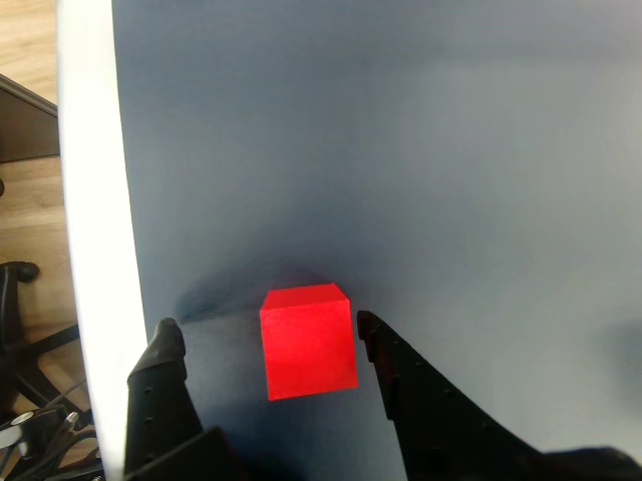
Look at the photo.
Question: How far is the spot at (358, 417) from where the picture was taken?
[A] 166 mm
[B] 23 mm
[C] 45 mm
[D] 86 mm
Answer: [A]

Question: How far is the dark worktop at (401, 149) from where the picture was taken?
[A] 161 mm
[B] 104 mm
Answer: [A]

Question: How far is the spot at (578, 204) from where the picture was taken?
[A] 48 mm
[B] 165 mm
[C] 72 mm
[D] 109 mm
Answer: [B]

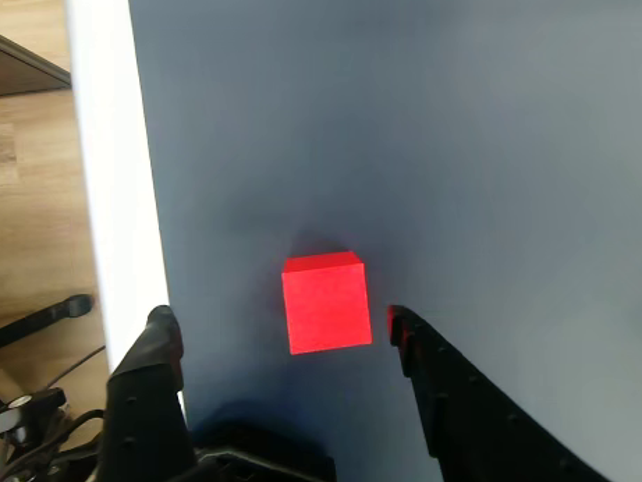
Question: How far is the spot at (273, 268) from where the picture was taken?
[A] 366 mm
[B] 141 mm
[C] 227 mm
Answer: [C]

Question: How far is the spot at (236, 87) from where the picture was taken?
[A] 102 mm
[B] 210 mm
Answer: [B]

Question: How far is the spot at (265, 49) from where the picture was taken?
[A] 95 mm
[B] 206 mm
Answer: [B]

